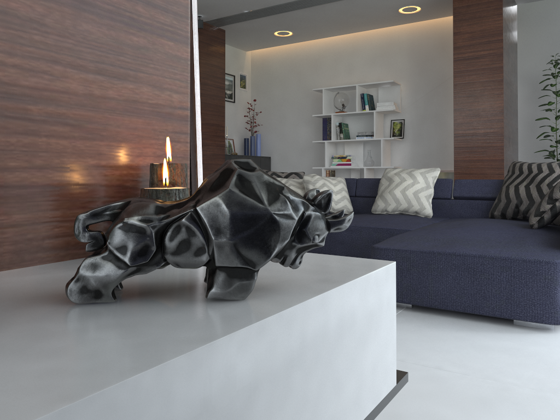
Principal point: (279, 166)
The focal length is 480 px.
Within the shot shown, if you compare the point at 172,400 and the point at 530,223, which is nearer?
the point at 172,400

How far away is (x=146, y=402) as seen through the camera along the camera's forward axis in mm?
324

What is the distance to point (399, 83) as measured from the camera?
6197 mm

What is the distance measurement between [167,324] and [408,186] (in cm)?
354

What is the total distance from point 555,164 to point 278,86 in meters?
4.60

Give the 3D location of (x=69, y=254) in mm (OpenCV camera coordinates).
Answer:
(-326, 135, 746)

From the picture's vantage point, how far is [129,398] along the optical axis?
313 millimetres

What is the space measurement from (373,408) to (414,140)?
5.77 m

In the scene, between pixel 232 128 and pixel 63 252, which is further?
pixel 232 128

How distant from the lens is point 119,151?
0.83m

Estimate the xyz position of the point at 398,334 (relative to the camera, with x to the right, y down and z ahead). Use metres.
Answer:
(0.47, 0.67, 1.93)

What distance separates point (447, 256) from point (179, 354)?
199 cm

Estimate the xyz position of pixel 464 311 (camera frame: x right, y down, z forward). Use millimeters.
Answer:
(804, 631, 2110)

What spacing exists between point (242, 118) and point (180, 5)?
646cm

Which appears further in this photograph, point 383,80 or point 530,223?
point 383,80

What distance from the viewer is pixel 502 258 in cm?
203

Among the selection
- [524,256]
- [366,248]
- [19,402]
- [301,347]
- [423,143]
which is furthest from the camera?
[423,143]

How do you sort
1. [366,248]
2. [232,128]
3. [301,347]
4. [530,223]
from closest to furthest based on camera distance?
[301,347] → [530,223] → [366,248] → [232,128]

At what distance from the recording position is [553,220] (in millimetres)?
2762

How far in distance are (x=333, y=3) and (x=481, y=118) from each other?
2054mm

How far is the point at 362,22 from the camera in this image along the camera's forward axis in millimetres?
6069

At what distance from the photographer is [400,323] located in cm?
207

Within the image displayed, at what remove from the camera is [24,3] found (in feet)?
2.27
